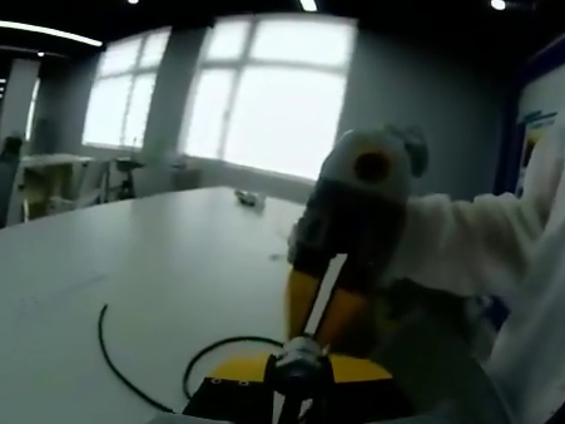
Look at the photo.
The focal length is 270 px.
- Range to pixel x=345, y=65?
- ~7.2 feet
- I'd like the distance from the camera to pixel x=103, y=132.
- ~10.3 feet
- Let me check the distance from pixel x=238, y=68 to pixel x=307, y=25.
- ~2.8 feet
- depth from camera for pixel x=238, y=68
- ~8.2 feet
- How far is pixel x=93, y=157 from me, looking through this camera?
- ~10.7 feet
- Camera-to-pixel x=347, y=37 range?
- ~7.0 feet
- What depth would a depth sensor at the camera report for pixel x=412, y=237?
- ~0.9 feet
